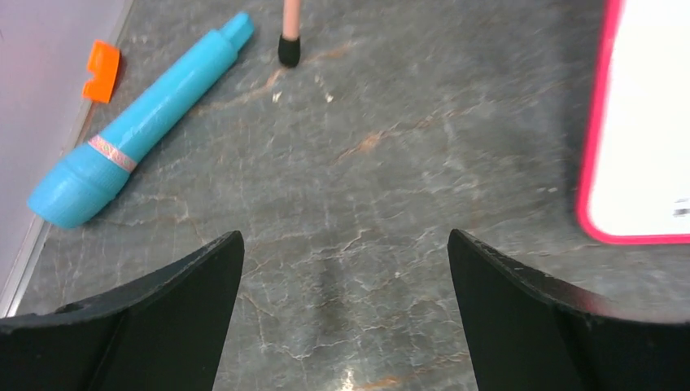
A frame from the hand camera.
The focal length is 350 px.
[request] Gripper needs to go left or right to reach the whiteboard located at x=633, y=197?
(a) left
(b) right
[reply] b
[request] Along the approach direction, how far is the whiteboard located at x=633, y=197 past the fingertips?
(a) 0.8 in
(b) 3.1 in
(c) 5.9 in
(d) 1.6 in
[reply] d
